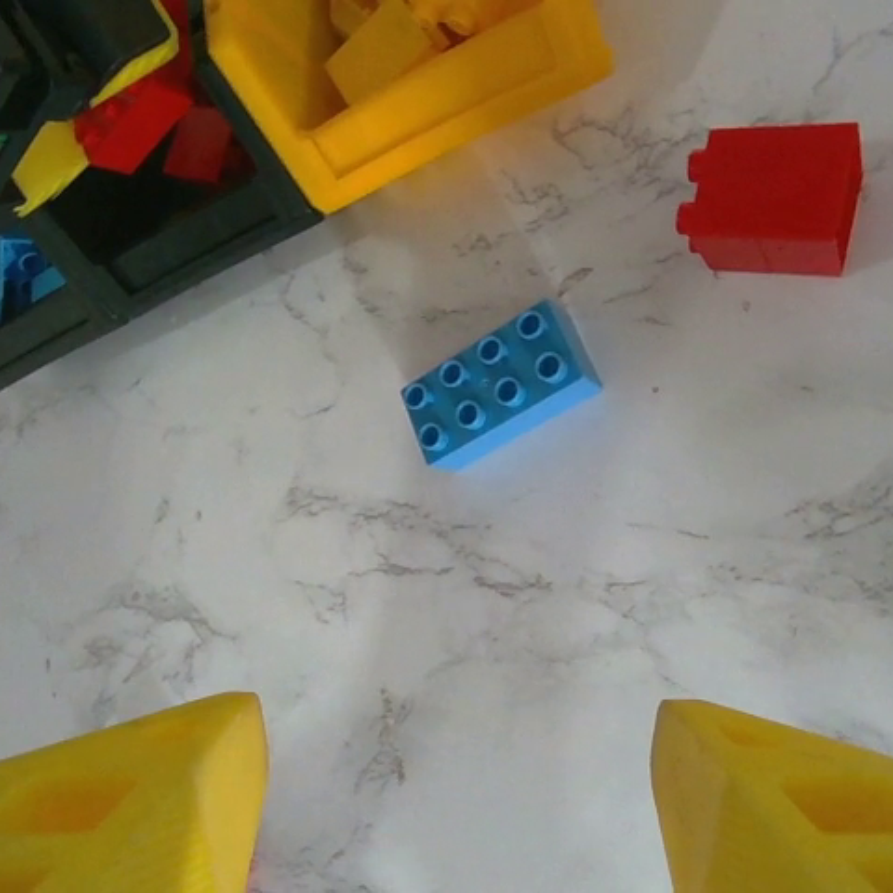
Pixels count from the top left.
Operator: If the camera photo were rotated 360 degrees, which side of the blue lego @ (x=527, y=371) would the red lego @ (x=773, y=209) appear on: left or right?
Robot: right
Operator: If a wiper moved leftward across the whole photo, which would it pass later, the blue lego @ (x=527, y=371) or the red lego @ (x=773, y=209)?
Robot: the blue lego
